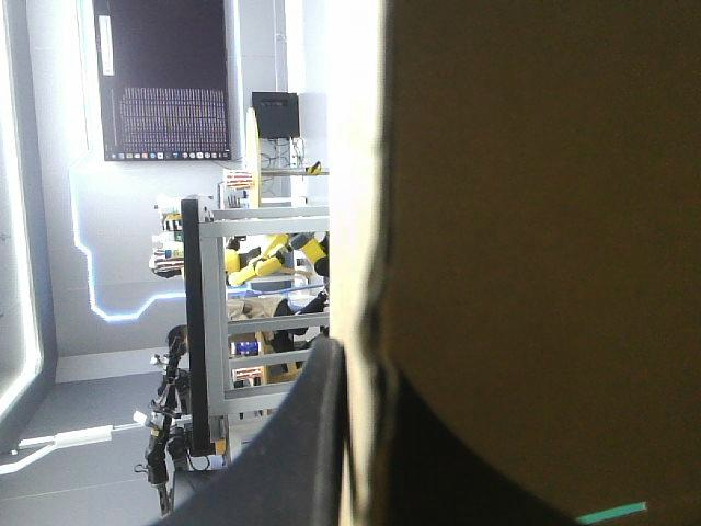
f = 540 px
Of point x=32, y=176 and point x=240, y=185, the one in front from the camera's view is point x=240, y=185.
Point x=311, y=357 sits 11 cm from the camera.
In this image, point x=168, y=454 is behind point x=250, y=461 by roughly 164 cm.
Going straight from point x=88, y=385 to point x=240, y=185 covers 278 cm.
